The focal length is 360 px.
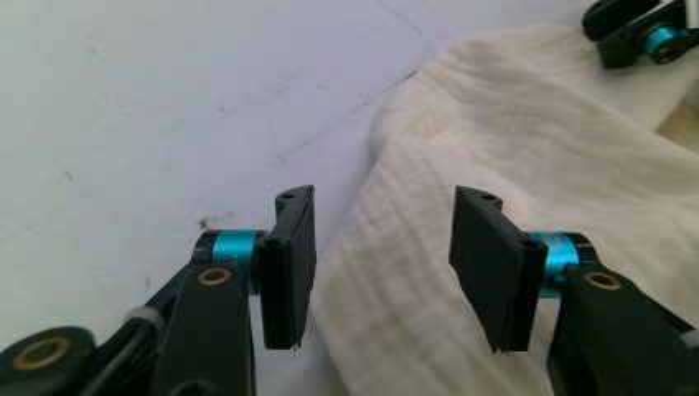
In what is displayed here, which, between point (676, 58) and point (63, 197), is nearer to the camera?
point (63, 197)

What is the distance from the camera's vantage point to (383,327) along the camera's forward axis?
0.405ft

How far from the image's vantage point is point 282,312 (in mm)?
76

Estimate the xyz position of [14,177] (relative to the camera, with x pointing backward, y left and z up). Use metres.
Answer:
(-0.134, 0.127, 0.008)

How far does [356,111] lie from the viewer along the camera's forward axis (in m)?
0.175

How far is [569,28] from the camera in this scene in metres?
0.229

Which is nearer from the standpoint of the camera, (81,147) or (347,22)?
(81,147)

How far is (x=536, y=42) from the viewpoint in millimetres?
226

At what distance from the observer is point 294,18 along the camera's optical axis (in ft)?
0.673

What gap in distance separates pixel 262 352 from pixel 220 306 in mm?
63

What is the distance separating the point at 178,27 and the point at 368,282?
6.53 inches

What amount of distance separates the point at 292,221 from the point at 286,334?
2.4 cm

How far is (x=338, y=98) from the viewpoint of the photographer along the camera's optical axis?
7.01 inches

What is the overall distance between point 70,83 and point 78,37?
0.105ft

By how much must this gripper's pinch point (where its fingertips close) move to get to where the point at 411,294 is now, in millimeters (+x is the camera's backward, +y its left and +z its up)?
(-15, -12, -27)

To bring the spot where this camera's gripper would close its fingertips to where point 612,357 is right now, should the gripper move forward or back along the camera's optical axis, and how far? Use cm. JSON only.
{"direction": "back", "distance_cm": 6.2}

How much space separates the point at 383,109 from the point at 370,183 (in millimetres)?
47

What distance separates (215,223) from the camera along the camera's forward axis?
0.446 feet

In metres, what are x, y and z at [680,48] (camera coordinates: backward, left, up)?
(-0.188, -0.174, 0.079)

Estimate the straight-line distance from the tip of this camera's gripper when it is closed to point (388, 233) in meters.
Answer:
0.027

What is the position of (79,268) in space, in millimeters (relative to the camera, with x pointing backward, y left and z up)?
(-121, 92, -24)

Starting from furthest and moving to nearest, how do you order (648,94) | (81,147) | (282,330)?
1. (648,94)
2. (81,147)
3. (282,330)

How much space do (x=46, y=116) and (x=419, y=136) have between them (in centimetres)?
16.2

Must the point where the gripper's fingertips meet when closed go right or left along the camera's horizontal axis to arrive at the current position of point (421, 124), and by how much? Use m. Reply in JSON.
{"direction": "right", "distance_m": 0.025}

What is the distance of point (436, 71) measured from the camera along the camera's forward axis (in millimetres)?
196

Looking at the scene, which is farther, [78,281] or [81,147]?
[81,147]

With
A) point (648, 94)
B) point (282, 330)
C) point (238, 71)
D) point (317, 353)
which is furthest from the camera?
point (648, 94)
